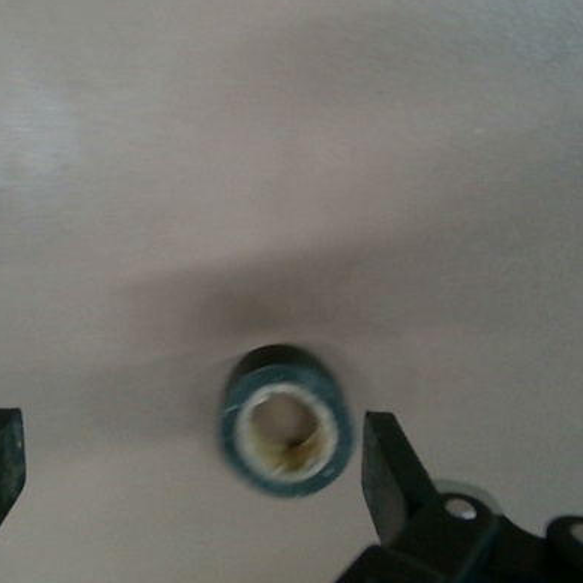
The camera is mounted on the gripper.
In this image, is the tape roll narrower than 65 mm?
Answer:
Yes.
From this vantage point, how far off is the tape roll? Reply in plain English.
Answer:
Approximately 224 mm.
